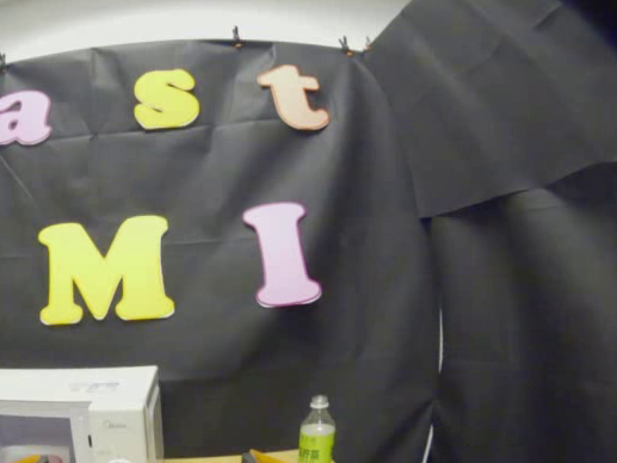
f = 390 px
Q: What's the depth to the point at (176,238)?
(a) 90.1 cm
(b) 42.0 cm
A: a
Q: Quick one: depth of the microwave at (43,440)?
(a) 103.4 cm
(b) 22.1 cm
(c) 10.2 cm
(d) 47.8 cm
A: d
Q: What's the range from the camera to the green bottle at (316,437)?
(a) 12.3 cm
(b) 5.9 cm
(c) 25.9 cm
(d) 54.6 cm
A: d
